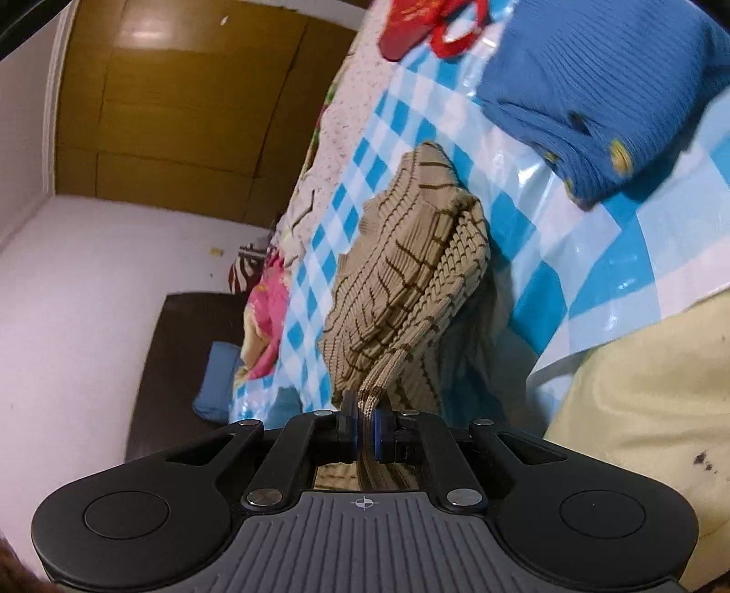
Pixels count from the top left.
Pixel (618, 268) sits 13 cm from the camera.
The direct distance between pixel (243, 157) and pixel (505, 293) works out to 241 cm.
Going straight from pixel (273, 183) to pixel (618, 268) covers 255 cm.
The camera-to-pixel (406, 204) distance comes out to 44 cm.
